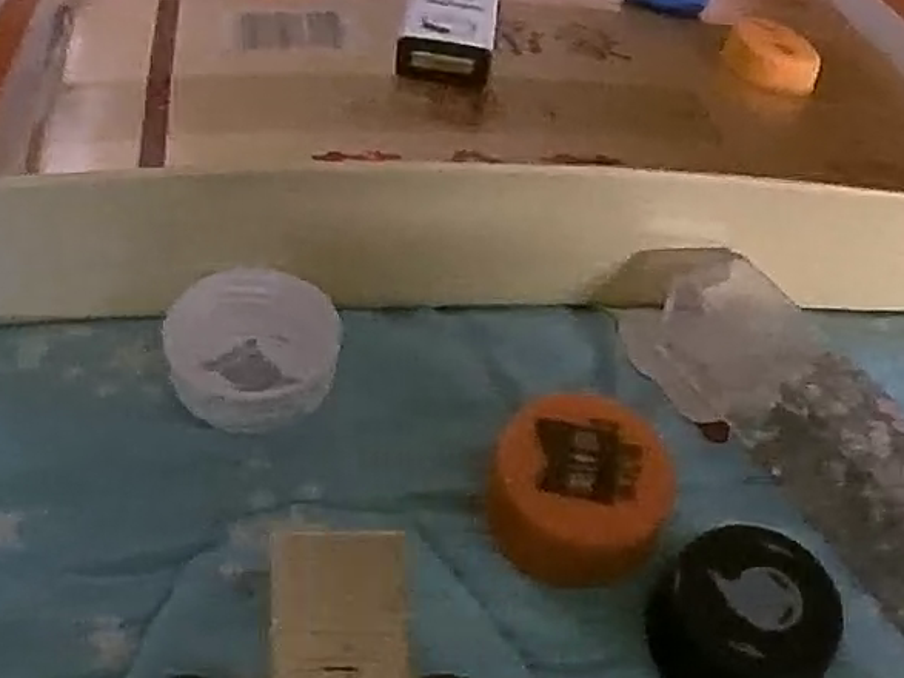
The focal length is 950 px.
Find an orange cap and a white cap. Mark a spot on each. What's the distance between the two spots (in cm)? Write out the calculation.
Orange cap: at (582, 472), depth ≈ 14.1 cm
White cap: at (250, 339), depth ≈ 16.0 cm
Difference in the image plane ≈ 5.7 cm
Depth difference = 16.0 - 14.1 = 1.9 cm
Straight-line distance = √(difference in the image plane² + depth difference²) = √(5.7² + 1.9²) = 6.0 cm
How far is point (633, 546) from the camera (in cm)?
13.6
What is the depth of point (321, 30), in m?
0.248
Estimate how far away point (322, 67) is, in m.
0.235
